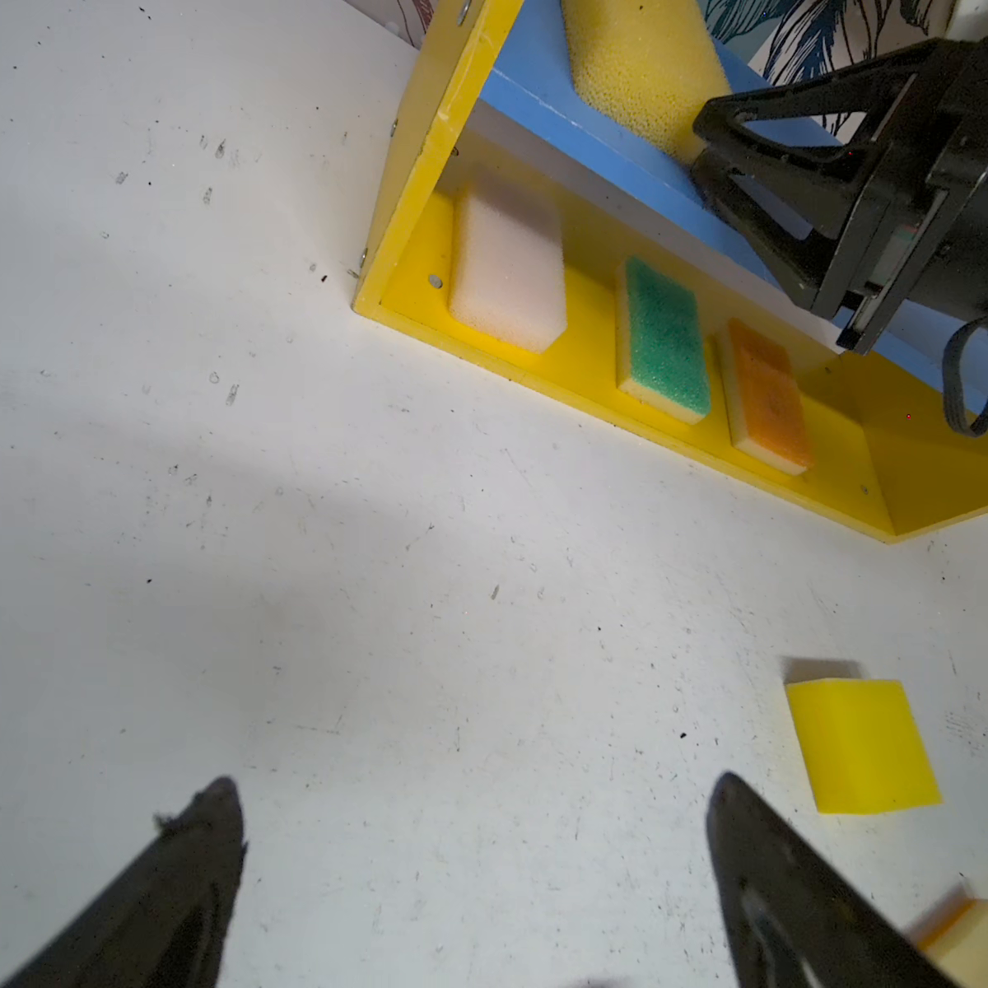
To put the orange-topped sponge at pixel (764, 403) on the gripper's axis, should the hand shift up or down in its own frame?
Down
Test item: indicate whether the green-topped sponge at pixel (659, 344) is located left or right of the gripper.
Right
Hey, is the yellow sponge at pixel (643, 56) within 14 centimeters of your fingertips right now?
No
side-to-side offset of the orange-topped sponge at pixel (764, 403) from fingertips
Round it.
Right by 23 centimeters
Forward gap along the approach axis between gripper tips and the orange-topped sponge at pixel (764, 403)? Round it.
35 centimeters
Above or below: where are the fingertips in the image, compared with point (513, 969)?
Above
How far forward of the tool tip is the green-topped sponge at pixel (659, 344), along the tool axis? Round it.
33 centimeters
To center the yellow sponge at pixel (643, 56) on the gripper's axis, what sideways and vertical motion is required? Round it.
Right by 7 centimeters, up by 13 centimeters
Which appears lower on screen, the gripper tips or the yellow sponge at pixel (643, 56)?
The gripper tips
